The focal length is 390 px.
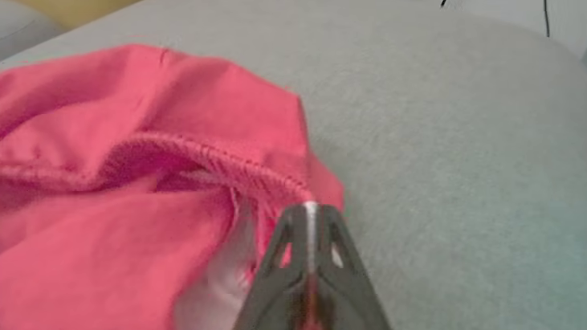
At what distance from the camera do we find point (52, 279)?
0.119m

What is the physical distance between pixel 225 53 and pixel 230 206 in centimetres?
19.7

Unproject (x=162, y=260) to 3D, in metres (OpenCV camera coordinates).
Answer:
(-0.043, 0.032, 0.130)

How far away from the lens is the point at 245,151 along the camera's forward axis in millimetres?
150

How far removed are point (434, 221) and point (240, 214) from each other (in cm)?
10.0

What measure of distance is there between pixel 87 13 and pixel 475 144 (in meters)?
0.554

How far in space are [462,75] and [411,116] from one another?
8.7 cm

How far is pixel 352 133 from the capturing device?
0.771 feet

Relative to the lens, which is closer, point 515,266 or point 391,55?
point 515,266

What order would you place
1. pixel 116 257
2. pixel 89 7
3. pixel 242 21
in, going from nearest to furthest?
pixel 116 257, pixel 242 21, pixel 89 7

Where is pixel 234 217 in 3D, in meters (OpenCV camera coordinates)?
(-0.022, 0.019, 0.145)

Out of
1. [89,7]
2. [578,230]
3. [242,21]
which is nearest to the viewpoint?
[578,230]

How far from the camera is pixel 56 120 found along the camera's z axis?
0.543 ft

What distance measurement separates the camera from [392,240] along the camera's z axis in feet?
0.583

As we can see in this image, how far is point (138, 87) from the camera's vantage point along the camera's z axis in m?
0.179

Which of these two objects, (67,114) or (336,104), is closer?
(67,114)

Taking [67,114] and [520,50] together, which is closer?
[67,114]

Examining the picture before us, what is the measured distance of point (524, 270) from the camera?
6.88 inches

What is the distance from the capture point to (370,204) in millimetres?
193

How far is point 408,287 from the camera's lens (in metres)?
0.160

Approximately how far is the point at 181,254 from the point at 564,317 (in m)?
0.162

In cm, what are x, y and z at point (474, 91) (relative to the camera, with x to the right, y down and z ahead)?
(13.7, -5.5, 29.3)
